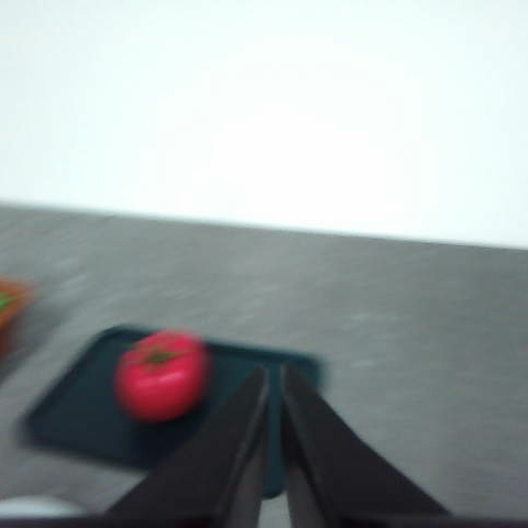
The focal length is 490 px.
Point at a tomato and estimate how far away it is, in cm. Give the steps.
Location: (161, 374)
Endpoints: (161, 331), (161, 420)
Span in the image = 420 - 331 = 89 px
True span: about 7.9 cm
Depth = focal length * true span / span in the image = 490 * 7.9 / 89 = 43.5 cm
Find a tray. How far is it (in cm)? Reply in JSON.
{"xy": [80, 418], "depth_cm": 47.6}
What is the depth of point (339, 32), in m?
0.623
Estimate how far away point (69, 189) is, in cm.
85.2
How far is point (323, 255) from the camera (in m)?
0.712
